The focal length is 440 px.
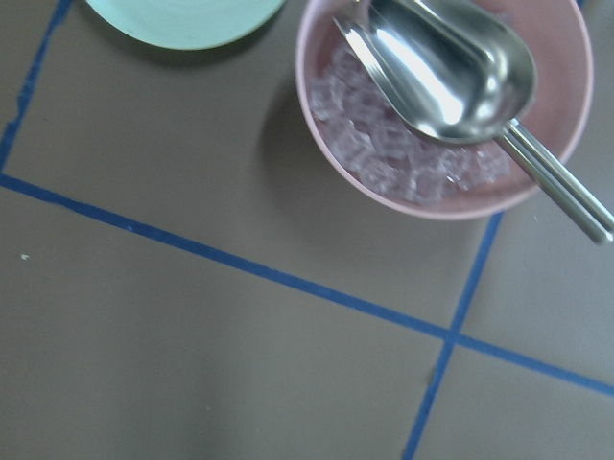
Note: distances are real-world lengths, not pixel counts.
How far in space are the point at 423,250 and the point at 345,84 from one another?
15.6 centimetres

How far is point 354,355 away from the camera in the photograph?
381 millimetres

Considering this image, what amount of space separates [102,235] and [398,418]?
0.963 ft

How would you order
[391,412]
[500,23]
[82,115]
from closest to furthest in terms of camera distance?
[500,23] → [82,115] → [391,412]

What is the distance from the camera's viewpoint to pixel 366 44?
29.2 centimetres

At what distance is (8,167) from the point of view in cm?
34.7

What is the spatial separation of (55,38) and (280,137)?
0.193m

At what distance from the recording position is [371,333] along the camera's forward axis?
0.382 m

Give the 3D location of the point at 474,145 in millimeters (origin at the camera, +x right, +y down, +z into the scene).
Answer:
(109, -55, 290)

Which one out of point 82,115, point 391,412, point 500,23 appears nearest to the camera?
point 500,23

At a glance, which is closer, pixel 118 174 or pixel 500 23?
pixel 500 23

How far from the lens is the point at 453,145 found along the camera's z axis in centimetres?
29.1

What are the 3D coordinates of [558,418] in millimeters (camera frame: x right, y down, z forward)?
(229, 174, 404)

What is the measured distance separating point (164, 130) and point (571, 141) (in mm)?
301

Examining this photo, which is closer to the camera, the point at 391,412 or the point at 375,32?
the point at 375,32

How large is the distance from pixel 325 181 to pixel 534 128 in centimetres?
16.3

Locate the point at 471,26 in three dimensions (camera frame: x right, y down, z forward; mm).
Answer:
(105, -131, 286)

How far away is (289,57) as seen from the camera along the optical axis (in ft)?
1.214

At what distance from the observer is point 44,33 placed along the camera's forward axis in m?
0.349

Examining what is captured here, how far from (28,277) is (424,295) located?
12.81 inches

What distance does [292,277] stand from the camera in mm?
374

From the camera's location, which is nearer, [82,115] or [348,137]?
[348,137]

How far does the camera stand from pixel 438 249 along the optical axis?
0.387 m
